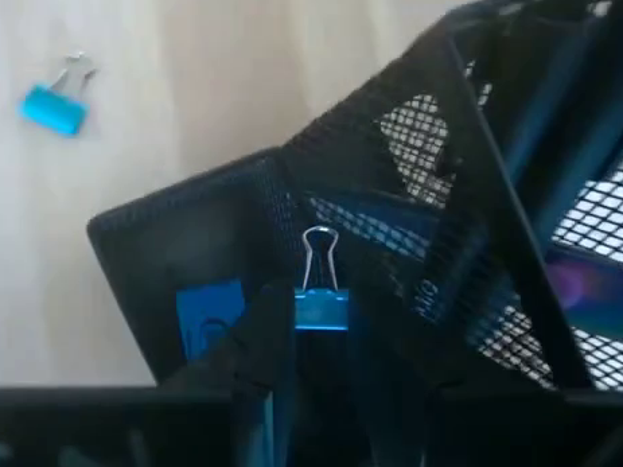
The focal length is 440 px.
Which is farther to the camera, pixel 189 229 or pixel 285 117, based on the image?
pixel 285 117

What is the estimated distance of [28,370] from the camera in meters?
0.118

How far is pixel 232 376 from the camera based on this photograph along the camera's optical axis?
0.061 meters

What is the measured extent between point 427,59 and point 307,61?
7.7cm

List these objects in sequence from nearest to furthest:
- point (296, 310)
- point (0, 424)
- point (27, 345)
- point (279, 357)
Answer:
point (0, 424)
point (279, 357)
point (296, 310)
point (27, 345)

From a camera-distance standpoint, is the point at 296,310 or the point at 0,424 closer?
the point at 0,424

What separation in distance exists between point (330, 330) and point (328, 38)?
4.62 inches

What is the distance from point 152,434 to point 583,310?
11.6 cm

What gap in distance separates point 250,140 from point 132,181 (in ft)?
0.140

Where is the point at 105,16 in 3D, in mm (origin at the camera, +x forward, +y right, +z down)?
(135, -66, -70)

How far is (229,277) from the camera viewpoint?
12.8cm

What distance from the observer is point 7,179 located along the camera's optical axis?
0.120m

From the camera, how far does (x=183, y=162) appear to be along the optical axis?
0.464 feet

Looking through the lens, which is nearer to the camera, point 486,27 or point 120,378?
point 486,27

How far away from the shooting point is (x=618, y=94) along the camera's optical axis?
90 millimetres

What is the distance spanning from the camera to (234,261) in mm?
128

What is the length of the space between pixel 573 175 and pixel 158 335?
0.372 feet

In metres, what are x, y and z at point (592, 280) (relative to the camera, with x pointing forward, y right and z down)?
(0.114, 0.070, 0.012)

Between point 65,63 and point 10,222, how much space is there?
0.170 ft

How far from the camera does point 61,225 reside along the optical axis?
0.410ft

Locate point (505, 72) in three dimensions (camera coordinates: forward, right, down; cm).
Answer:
(9.6, 4.1, -3.4)

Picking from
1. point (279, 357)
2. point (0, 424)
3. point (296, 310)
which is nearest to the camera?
point (0, 424)

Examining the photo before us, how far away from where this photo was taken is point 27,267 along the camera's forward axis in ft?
0.394
